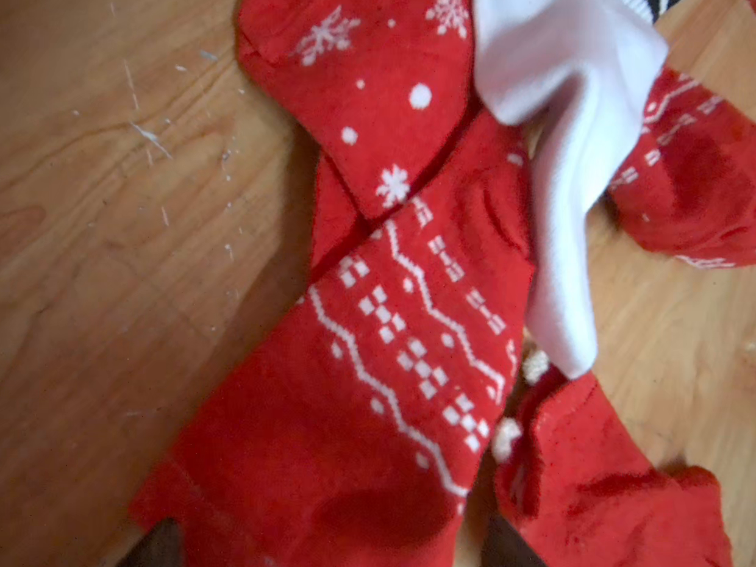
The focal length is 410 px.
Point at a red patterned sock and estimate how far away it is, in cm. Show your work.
Location: (311, 482)
Edge pixels: (292, 310), (474, 475)
Apparent span = √((474 − 292)² + (475 − 310)²) = 246 px
Real span ≈ 6.1 cm
Depth = focal length × real span ÷ apparent span = 410 × 6.1 ÷ 246 = 10.2 cm
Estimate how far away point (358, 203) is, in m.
0.118
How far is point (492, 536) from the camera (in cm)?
9.0
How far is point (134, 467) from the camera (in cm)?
10.7
